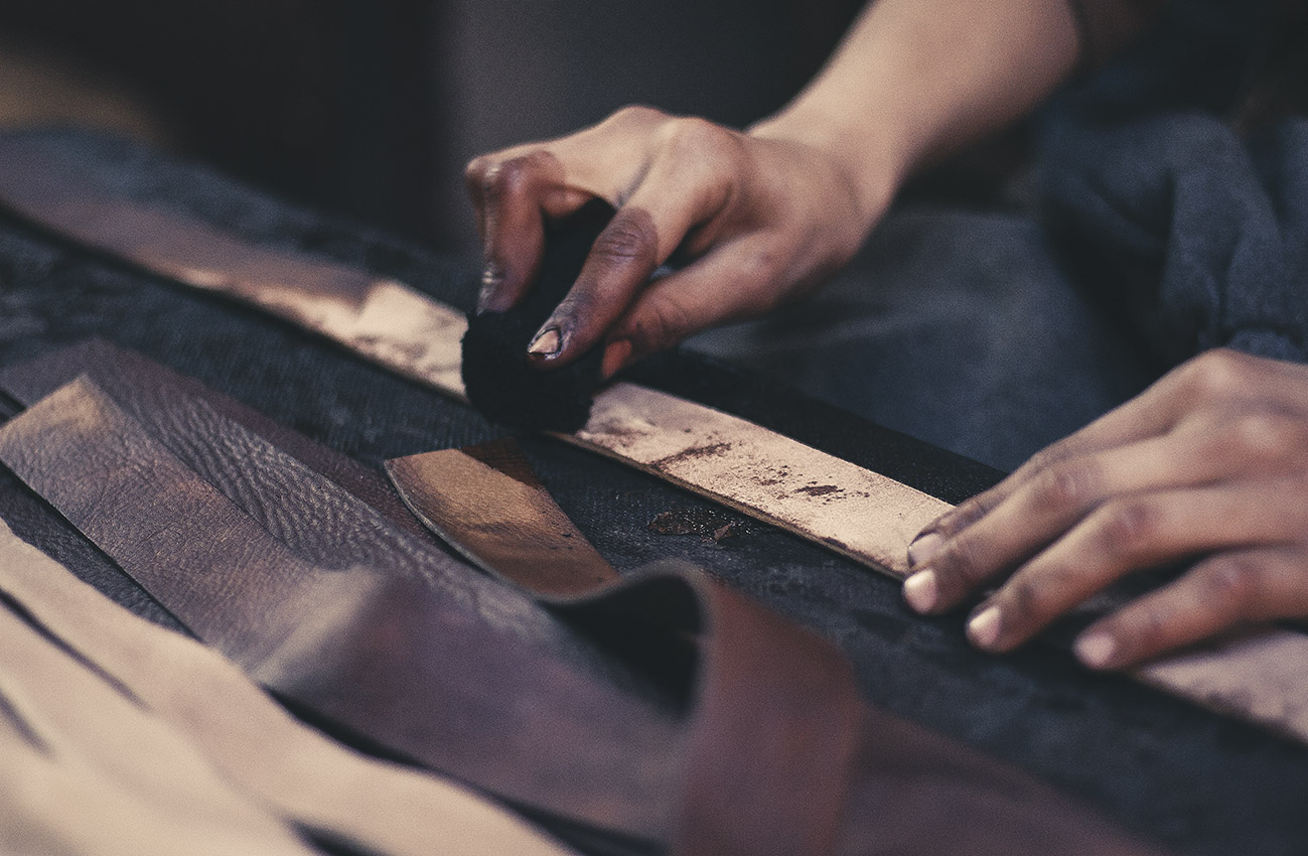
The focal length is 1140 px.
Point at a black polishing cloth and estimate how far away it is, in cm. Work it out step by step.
Position in the image: (516, 330)
Edges: (507, 424), (586, 204)
Size in the image = √((586 − 507)² + (424 − 204)²) = 234 px
True size ≈ 7.5 cm
Distance = focal length × true size ÷ size in the image = 1140 × 7.5 ÷ 234 = 36.5 cm
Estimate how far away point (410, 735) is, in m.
0.261
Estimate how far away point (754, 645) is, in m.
0.242
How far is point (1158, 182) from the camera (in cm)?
43.5
